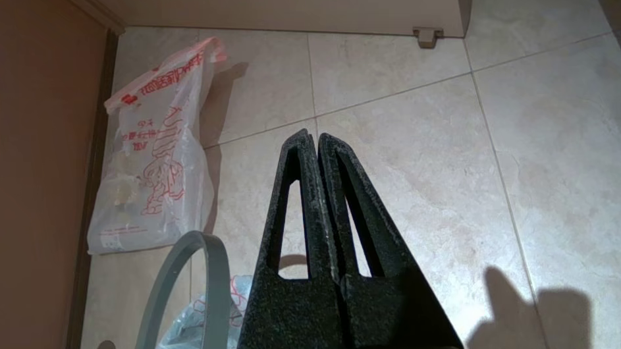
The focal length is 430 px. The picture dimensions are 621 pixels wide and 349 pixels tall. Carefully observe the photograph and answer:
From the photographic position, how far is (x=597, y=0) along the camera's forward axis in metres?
0.696

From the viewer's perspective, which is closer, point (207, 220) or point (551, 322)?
point (551, 322)

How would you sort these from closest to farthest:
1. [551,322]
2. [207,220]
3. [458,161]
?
[551,322] < [458,161] < [207,220]

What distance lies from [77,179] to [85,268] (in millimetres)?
219

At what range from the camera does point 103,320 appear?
3.034 feet

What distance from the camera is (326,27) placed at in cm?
87.6

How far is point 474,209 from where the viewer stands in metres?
0.681

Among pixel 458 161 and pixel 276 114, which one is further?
pixel 276 114

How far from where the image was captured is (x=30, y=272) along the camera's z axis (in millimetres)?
867

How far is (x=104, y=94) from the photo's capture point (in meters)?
1.143

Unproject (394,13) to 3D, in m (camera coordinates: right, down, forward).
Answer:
(0.150, -0.290, 0.759)

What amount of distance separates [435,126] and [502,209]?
0.581 feet

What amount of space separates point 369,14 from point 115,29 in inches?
32.00

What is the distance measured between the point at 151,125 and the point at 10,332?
0.500 meters

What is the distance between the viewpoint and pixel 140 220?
0.895 meters

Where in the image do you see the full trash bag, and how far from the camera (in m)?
(151,187), 0.900 m

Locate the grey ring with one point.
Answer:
(179, 293)

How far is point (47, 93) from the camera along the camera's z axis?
0.987m

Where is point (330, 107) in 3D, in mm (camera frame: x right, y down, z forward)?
(38, -134, 842)
